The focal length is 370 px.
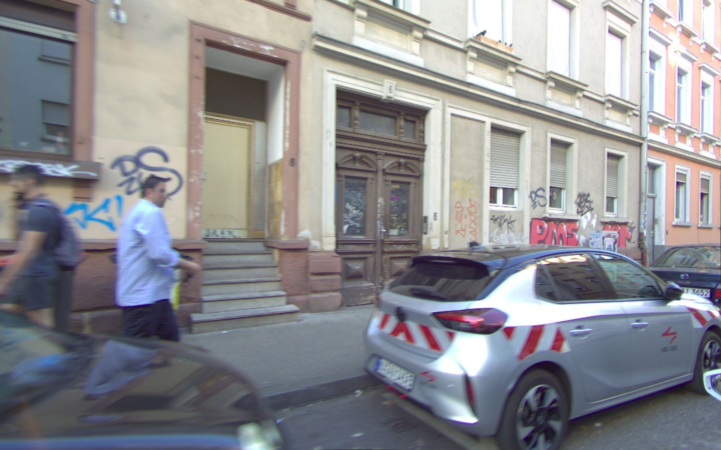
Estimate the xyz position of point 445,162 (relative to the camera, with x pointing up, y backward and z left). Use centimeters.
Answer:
(128, -751, -168)

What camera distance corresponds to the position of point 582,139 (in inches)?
398

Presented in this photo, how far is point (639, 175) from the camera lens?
12.6 metres

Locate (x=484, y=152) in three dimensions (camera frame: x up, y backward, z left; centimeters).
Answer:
(159, -808, -266)

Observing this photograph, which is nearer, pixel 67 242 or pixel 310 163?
pixel 67 242

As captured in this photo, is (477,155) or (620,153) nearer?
(477,155)

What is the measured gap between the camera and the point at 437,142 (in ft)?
23.9

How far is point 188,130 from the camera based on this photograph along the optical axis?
5.03 meters

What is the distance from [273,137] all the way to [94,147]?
2.47 metres

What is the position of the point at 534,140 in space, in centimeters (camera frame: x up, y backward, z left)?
(203, -900, -417)

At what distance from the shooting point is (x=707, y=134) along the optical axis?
14.4m

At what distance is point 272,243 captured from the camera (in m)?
6.08

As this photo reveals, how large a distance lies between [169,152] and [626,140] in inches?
497

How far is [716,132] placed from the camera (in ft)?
51.8

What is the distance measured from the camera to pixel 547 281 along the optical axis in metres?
2.81

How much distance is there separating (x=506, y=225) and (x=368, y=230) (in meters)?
3.59

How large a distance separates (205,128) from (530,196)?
7.25m

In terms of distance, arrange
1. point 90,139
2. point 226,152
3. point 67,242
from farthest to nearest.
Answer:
point 226,152
point 90,139
point 67,242

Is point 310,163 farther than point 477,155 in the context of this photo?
No

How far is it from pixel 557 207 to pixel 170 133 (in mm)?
9242

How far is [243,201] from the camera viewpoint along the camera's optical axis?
6415 millimetres

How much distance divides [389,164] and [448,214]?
1658 mm

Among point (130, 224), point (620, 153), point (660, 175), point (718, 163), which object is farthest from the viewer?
point (718, 163)
